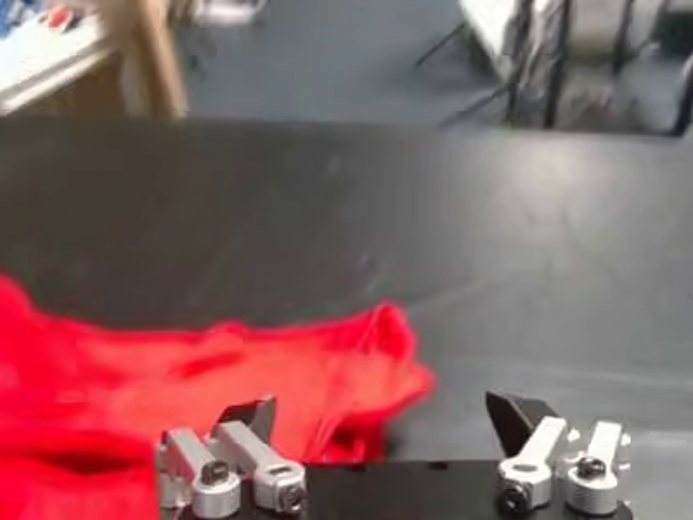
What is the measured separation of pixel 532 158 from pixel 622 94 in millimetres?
2573

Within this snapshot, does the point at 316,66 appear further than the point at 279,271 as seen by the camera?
Yes

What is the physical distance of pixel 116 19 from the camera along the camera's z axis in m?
1.172

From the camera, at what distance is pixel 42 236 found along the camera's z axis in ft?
1.603

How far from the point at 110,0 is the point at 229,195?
2.947ft

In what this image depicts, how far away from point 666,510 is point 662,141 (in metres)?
0.413

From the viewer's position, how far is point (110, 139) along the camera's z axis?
643mm

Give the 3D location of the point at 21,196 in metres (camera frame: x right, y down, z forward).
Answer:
(-0.310, -0.060, 0.549)

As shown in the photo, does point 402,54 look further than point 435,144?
Yes

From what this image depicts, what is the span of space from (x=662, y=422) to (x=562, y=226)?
19.2 cm

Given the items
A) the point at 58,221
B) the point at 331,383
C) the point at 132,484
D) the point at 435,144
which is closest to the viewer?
the point at 132,484

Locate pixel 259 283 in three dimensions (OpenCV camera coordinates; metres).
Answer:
(-0.063, 0.017, 0.417)

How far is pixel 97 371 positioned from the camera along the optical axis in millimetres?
331

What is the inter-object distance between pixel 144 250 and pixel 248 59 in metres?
3.341

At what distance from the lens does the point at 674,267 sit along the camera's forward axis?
0.403 m

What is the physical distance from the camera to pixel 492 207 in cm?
48.1

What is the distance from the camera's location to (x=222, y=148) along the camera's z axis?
1.984 ft

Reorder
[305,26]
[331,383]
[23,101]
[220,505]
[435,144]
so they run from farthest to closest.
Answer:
1. [305,26]
2. [23,101]
3. [435,144]
4. [331,383]
5. [220,505]

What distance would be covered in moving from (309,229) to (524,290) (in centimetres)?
17.8

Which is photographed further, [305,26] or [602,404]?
[305,26]

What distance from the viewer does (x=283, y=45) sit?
3.734 metres

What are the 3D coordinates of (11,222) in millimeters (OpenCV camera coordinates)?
(-298, -33, 510)

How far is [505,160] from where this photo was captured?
1.790ft
